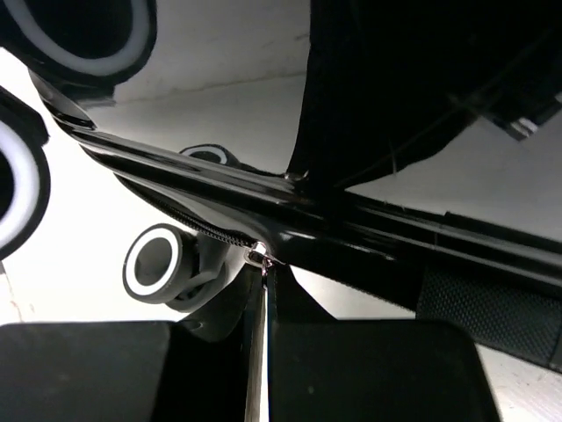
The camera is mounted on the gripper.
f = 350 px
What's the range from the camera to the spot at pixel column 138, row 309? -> approximately 27.6 cm
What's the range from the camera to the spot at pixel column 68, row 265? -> approximately 32.3 cm
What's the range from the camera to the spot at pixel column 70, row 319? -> approximately 29.7 cm
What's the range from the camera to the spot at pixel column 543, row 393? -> approximately 17.2 cm
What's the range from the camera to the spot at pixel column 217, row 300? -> approximately 9.3 cm
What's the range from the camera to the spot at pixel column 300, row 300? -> approximately 9.2 cm
